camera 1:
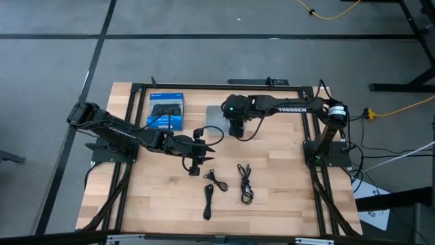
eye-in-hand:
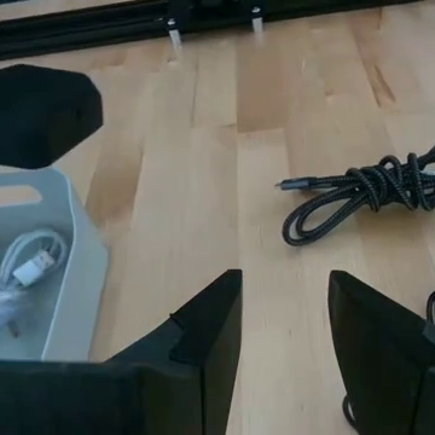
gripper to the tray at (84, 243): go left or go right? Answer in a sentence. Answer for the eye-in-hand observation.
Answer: To line up with the tray at (84, 243), the gripper must shift left.
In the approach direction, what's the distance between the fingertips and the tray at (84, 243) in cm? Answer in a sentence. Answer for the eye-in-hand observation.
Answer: The axial distance from the jaws to the tray at (84, 243) is 16 cm.
